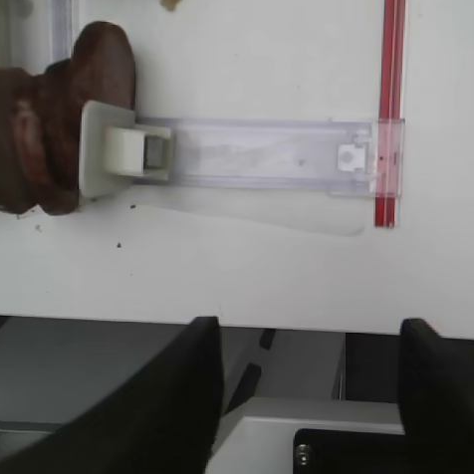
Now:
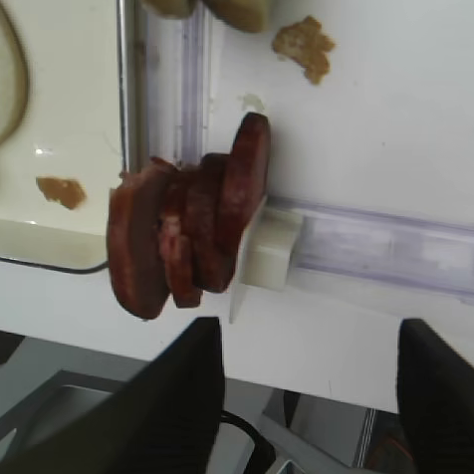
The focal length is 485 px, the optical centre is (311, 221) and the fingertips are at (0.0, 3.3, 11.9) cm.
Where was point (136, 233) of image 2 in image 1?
out of view
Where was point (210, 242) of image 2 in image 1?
[61, 121]
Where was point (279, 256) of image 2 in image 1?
[130, 136]
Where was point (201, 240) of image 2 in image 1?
[53, 120]
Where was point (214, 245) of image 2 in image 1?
[65, 124]
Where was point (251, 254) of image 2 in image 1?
[104, 137]
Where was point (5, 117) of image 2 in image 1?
out of view
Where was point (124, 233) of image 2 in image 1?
out of view
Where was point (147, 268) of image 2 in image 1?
out of view
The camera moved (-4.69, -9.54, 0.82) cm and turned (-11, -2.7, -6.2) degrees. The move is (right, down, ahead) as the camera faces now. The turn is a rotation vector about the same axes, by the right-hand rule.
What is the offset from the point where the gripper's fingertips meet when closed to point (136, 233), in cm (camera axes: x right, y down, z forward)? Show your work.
In image 1: out of view, so can't triangulate
Estimated depth ≈ 17.2 cm
Right of the camera = (x - centre x) * depth / focal length = (136 - 311) * 17.2 / 485 = -6.2 cm
Down from the camera = (y - centre y) * depth / focal length = (233 - 221) * 17.2 / 485 = 0.4 cm
Offset = (right, down, depth) - fingertips = (-6.2, 0.4, 17.2) - (0.0, 3.3, 11.9) = (-6.2, -2.9, 5.3) cm
Between the fingers? no
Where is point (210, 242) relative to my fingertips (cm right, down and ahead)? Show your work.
In image 1: (61, 121)
Lens distortion: small
Corrected for the turn = (61, 121) rotated by (11, 2.7, 6.2) degrees = (92, -5)
Shift in y = -5 - 242 = -247 px
Pixels from centre = -5 - 221 = -226 px
Depth = (focal length * move down - pixels from centre * move ahead) / shift = (485 * (-9.54) - (-226) * 0.82) / (-247) = (-4626.9 - (-185.32)) / (-247) = -4441.58 / (-247) = 18.0 cm
Right of the camera = (x - centre x) * depth / focal length = (210 - 311) * 18.0 / 485 = -3.7 cm
Down from the camera = (y - centre y) * depth / focal length = (242 - 221) * 18.0 / 485 = 0.8 cm
Offset = (right, down, depth) - fingertips = (-3.7, 0.8, 18.0) - (0.0, 3.3, 11.9) = (-3.7, -2.5, 6.1) cm
Between the fingers? no
